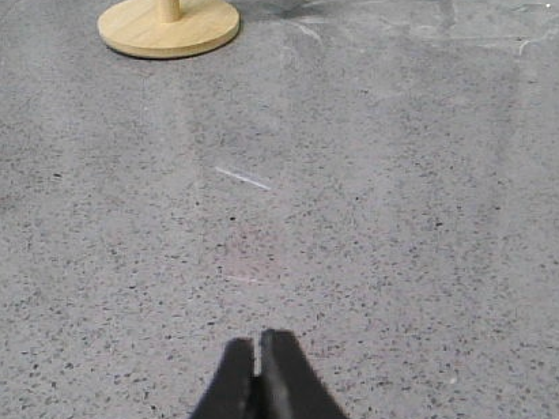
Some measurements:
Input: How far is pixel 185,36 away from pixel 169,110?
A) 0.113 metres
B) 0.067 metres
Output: A) 0.113 metres
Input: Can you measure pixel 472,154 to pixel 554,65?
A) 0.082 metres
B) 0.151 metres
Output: B) 0.151 metres
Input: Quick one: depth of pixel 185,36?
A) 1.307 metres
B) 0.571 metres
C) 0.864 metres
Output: B) 0.571 metres
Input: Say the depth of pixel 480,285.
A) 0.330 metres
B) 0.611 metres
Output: A) 0.330 metres
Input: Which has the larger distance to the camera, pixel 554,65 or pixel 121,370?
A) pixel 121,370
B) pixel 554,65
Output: B) pixel 554,65
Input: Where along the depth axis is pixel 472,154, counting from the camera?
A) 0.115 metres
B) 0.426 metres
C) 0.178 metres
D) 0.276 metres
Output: B) 0.426 metres
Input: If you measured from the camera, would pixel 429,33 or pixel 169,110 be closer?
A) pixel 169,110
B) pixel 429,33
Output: A) pixel 169,110
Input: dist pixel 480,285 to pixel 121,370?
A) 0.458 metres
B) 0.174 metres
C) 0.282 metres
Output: B) 0.174 metres
